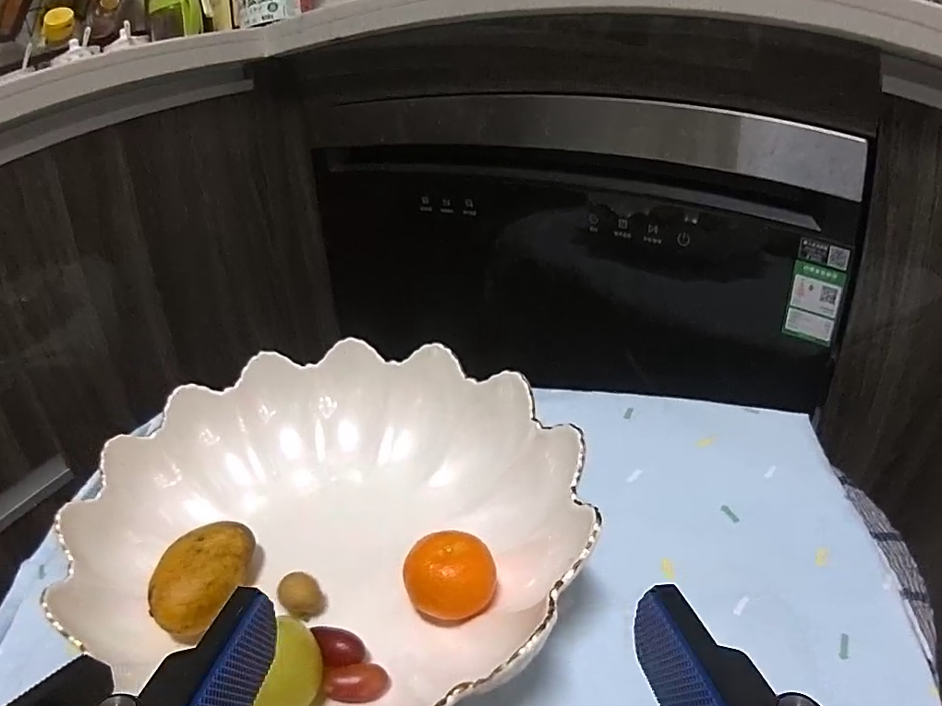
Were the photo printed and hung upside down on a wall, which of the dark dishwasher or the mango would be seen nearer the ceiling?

The mango

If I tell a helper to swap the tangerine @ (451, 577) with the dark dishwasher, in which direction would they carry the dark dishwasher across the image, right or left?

Left

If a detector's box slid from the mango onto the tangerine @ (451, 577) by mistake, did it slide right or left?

Right

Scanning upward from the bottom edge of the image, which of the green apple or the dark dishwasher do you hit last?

The dark dishwasher

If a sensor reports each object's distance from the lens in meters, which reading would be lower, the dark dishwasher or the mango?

The mango

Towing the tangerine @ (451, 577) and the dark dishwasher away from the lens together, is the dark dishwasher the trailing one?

No

